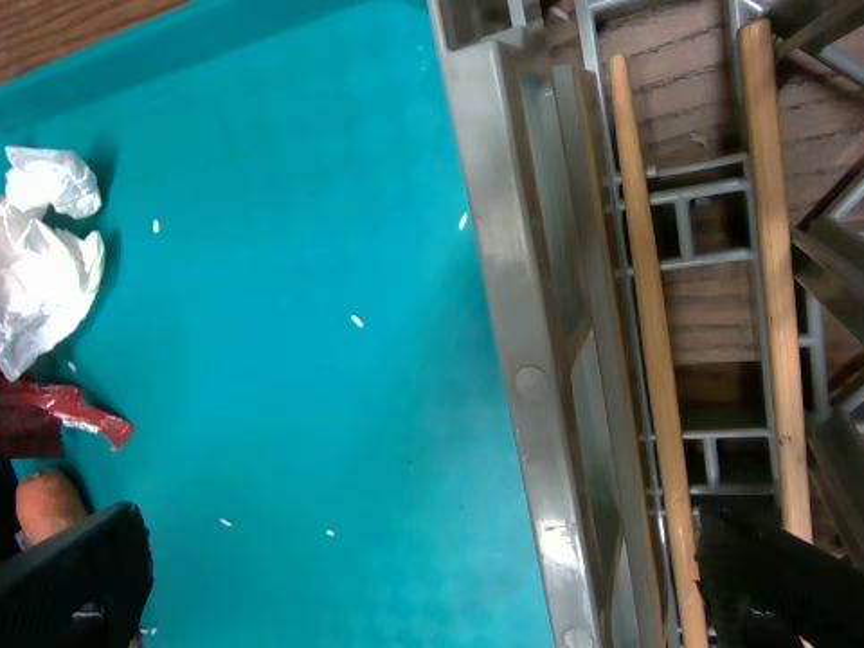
quick check: the white tissue at 31,267 left or right of the tool tip
Left
Is the teal tray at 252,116 left or right of the robot hand?
Left
What's the remaining forward stroke to the white tissue at 31,267? In m, please. Roughly is fine.
About 0.16 m
